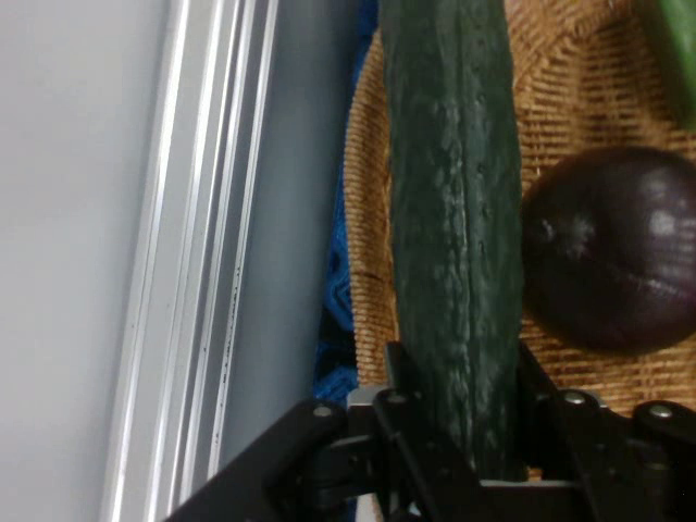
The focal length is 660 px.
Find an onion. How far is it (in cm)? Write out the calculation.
Pixel: (610, 218)
Endpoints: (609, 148), (609, 350)
Apparent size = 350 − 148 = 202 px
Physical size ≈ 7.4 cm
Distance = focal length × physical size ÷ apparent size = 660 × 7.4 ÷ 202 = 24.2 cm
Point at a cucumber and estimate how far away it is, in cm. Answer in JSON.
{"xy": [448, 60], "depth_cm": 15.7}
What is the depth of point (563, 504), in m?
0.106
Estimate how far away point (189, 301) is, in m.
0.455
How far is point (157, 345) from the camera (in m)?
0.456
